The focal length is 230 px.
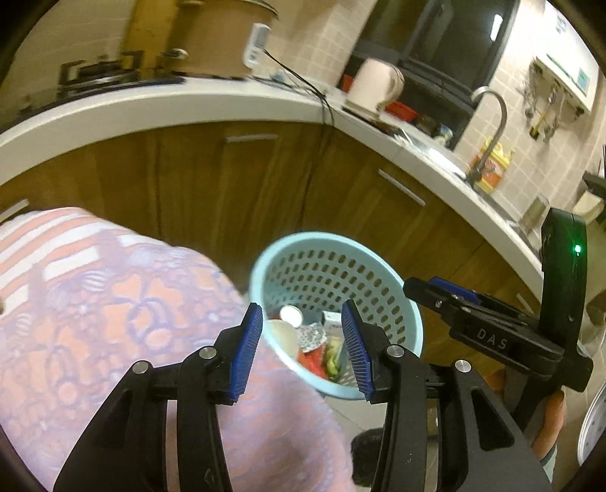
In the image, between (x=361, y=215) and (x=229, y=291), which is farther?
(x=361, y=215)

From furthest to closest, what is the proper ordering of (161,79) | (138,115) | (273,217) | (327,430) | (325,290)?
(273,217), (325,290), (161,79), (138,115), (327,430)

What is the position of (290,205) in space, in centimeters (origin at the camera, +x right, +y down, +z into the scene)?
(-4.0, -14.8, 75.1)

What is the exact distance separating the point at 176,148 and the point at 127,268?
24.0 cm

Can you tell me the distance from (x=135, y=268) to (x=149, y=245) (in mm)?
34

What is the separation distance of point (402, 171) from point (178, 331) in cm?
55.2

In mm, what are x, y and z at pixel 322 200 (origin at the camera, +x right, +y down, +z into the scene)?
(57, -152, 688)

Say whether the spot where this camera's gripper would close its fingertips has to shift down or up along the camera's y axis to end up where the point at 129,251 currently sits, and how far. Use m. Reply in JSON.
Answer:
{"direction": "up", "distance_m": 0.035}

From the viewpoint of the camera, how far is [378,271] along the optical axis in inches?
15.97

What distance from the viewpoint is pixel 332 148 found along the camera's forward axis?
1.939 feet

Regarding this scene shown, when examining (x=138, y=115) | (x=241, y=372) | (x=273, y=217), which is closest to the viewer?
(x=241, y=372)

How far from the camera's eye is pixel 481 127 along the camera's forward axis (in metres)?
0.683

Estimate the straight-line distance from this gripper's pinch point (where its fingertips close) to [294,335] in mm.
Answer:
210

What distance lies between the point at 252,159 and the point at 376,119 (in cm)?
61.2

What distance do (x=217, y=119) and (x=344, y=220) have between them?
0.456 m

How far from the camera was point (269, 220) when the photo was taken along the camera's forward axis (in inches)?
28.62

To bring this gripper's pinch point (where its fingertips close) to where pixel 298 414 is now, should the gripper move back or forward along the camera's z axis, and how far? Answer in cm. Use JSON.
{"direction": "forward", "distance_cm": 2.0}

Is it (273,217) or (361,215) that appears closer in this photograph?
(361,215)

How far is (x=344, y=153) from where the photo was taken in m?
0.581

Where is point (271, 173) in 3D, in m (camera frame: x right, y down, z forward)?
(-0.081, -0.197, 0.570)

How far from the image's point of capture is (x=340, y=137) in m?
0.563

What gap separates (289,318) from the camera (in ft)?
1.542

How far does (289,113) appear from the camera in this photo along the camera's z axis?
438 millimetres

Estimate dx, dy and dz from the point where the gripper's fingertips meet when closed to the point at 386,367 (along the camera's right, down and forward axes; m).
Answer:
(0.030, 0.006, -0.060)

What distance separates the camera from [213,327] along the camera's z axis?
0.570 feet

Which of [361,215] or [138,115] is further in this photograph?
[361,215]

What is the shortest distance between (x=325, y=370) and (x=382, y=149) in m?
0.513
